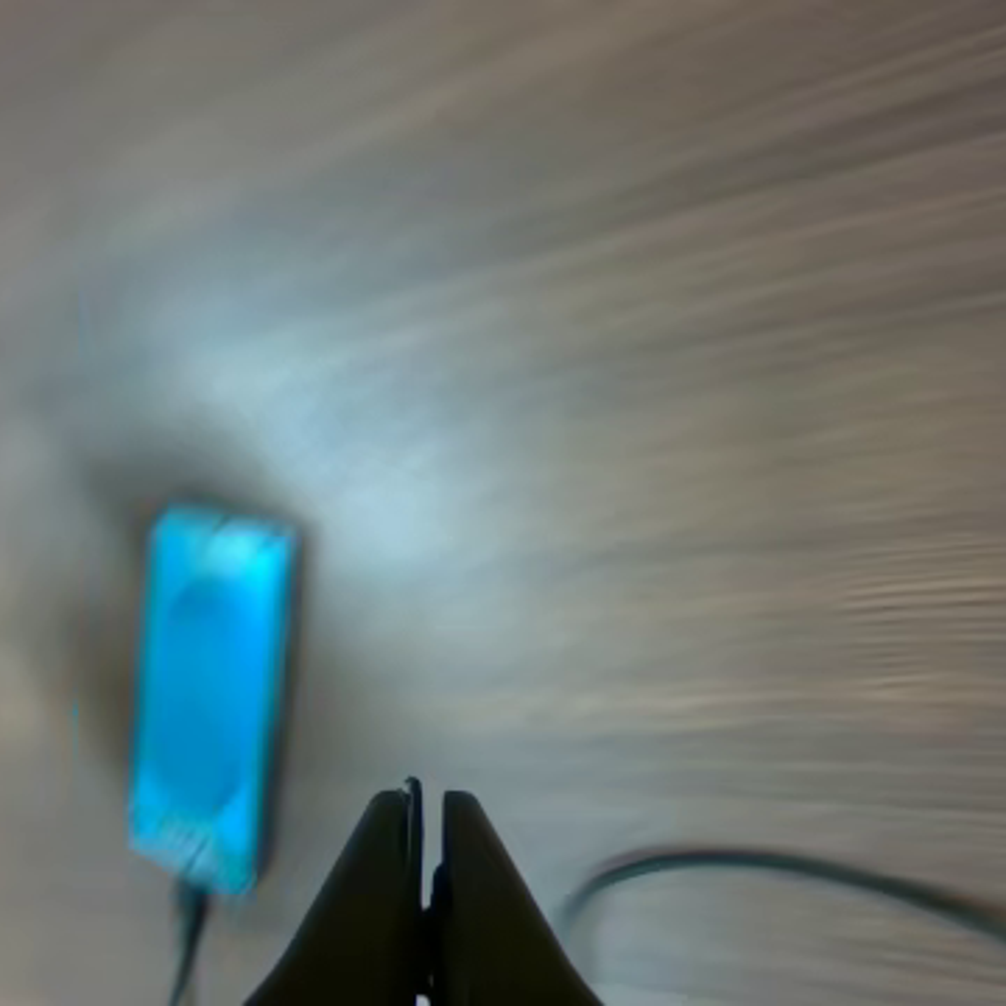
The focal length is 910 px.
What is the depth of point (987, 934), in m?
0.235
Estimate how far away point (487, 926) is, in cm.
6.4
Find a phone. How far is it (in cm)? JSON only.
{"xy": [216, 630], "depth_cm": 34.7}
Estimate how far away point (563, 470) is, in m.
0.287
